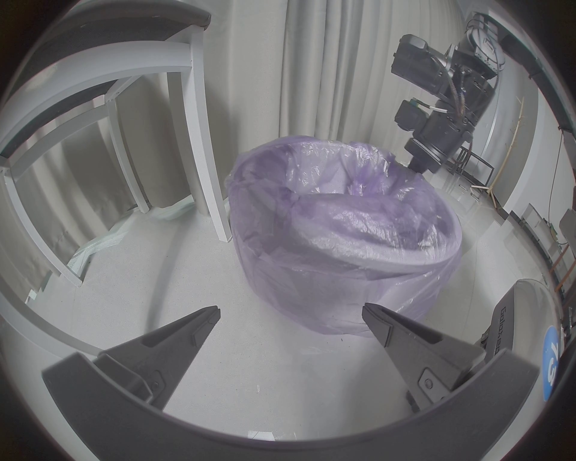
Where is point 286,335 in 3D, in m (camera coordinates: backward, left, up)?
(-0.231, 0.000, -0.176)

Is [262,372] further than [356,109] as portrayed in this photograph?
No

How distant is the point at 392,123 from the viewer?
0.636 metres

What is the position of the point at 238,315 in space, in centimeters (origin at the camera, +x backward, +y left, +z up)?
(-24.9, 8.6, -15.1)

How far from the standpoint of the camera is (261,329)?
236 mm

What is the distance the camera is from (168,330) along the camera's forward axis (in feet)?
0.166

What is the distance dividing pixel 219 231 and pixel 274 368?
29.6cm

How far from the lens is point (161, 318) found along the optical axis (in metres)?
0.220

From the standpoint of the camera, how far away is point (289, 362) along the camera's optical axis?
19.9cm

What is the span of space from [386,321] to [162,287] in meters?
0.383

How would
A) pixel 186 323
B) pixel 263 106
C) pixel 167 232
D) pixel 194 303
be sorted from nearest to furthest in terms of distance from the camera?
pixel 186 323 → pixel 194 303 → pixel 263 106 → pixel 167 232

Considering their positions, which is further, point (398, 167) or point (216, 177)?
point (216, 177)

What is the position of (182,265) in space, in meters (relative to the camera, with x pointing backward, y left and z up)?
(-0.311, 0.238, -0.080)

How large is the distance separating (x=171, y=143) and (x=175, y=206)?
0.681ft

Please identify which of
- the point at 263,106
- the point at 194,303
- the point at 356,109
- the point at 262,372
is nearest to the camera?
the point at 262,372

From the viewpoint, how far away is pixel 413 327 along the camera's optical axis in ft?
0.164

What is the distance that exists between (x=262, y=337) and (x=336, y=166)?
312 millimetres

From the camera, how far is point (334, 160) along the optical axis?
0.238m

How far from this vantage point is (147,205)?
0.432 metres

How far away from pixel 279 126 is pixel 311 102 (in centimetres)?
13.1

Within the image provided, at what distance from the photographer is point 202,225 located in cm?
41.0

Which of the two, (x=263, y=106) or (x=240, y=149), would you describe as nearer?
(x=263, y=106)

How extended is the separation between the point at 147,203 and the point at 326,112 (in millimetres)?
660
